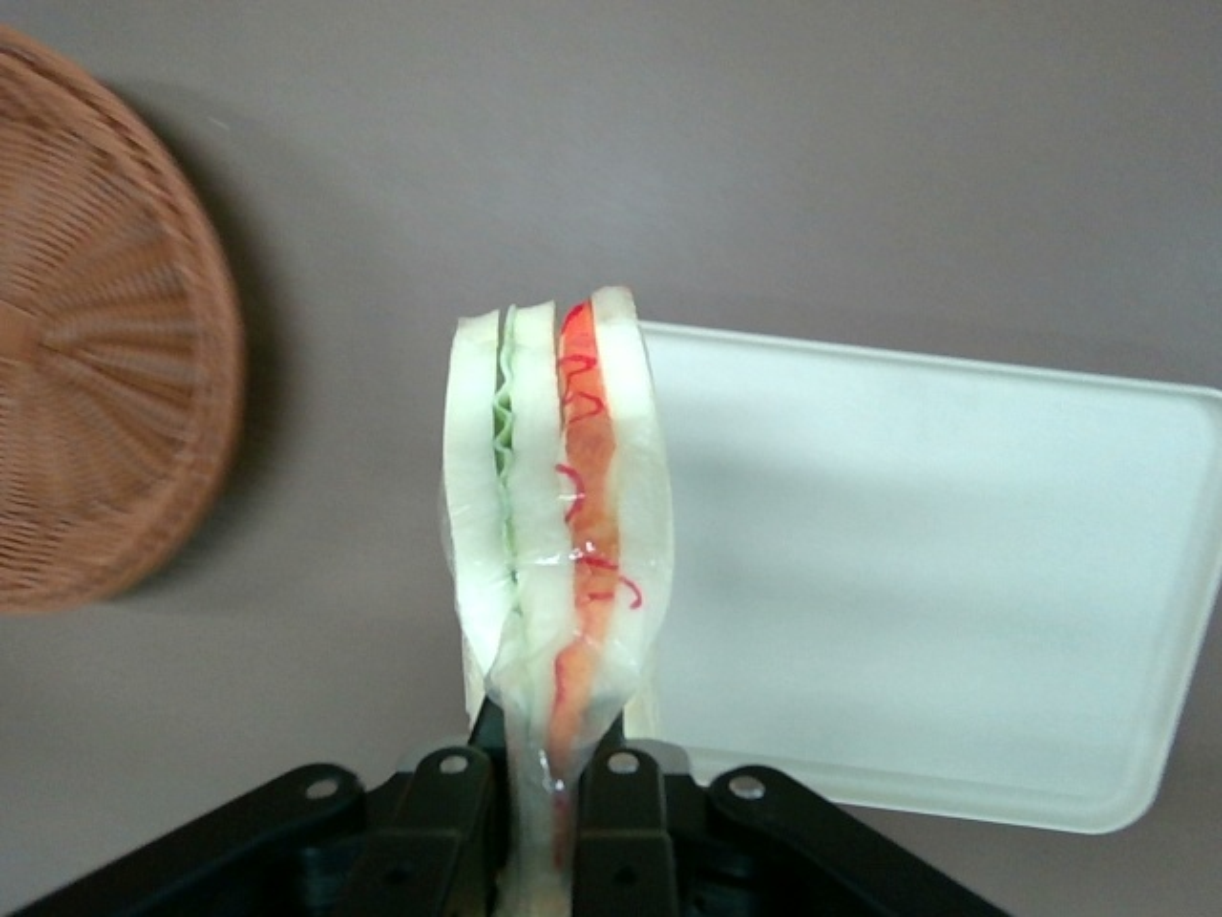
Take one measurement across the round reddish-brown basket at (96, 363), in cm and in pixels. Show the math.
Physical size ≈ 23.6 cm
Opposite edges: (122, 102), (122, 591)
Size in the image = 591 − 102 = 489 px
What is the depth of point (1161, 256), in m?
0.375
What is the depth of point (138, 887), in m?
0.089
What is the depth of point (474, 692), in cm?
14.5
